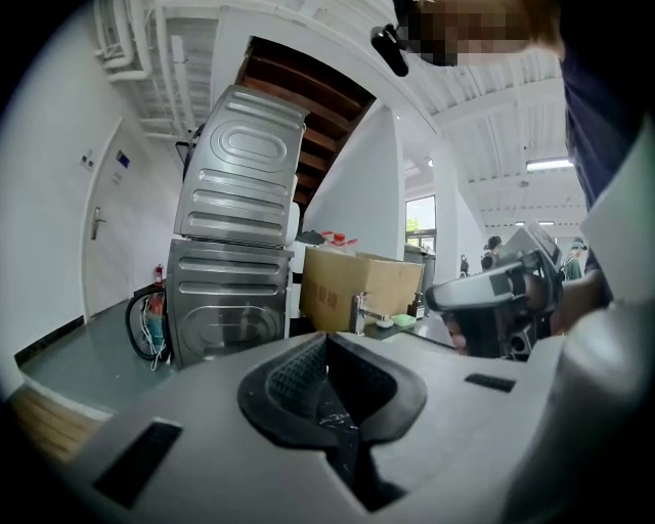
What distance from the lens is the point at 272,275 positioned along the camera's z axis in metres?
0.664

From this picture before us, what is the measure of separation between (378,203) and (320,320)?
1053 millimetres

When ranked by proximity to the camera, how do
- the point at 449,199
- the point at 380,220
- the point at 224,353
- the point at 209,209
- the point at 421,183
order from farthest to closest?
the point at 421,183 > the point at 449,199 > the point at 380,220 > the point at 224,353 > the point at 209,209

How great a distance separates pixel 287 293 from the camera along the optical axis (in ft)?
2.340

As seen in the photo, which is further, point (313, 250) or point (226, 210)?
point (313, 250)

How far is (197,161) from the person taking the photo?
44.4cm

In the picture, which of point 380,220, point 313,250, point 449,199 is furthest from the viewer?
point 449,199

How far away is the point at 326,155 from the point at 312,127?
35.8 cm

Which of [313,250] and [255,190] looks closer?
[255,190]

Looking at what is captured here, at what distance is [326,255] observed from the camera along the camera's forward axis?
2.631 ft

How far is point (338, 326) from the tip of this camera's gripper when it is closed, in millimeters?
634

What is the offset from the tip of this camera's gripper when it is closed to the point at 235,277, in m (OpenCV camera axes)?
(-0.385, 0.015, 0.467)

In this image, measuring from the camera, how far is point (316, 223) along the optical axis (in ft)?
6.956

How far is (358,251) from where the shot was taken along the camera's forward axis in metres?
1.422

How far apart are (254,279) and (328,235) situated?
0.496m

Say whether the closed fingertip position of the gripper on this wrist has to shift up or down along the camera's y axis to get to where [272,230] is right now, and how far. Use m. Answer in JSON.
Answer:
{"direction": "up", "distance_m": 0.187}

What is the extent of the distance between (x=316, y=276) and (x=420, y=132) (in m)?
1.922

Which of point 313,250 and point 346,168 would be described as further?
point 346,168

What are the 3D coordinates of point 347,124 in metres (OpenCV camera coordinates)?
(0.209, -1.477, 1.338)

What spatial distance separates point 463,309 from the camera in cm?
11.5

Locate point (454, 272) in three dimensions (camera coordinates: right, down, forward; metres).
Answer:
(1.336, 0.123, 1.362)

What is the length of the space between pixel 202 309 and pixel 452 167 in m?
2.495

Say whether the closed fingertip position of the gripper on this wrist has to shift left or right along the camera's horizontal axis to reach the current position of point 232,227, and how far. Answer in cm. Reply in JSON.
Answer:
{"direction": "left", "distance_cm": 39.1}

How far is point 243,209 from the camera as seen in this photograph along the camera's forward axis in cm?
57.4

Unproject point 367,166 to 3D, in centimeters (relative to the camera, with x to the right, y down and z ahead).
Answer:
(39.3, -93.7, 136.1)

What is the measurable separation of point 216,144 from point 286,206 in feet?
1.371

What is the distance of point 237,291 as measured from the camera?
23.00 inches
